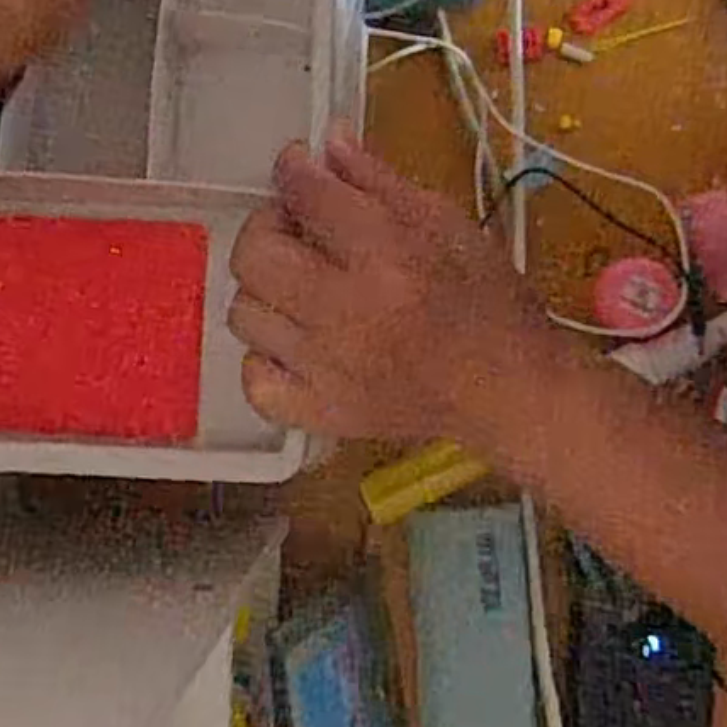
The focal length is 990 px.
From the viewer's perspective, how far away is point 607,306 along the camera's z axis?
0.551m

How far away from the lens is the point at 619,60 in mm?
584

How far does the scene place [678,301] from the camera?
1.808ft

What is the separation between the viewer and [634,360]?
21.40 inches

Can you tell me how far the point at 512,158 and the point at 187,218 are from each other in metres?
0.256

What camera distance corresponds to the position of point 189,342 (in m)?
0.373

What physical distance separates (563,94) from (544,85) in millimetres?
13

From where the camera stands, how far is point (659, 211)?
55.9 cm

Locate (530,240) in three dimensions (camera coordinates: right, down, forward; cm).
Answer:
(9.6, -7.1, 56.2)

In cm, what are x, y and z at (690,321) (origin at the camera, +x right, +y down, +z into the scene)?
(18.1, -2.4, 54.9)

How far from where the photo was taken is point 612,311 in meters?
0.551

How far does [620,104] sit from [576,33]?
0.168 feet

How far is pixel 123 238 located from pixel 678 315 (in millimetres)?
323

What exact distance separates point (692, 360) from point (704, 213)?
8.5cm

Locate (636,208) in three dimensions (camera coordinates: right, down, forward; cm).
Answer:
(15.7, -9.0, 56.1)

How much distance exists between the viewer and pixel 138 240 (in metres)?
0.368

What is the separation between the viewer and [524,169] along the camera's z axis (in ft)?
1.849

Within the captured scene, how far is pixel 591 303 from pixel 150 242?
0.278 m
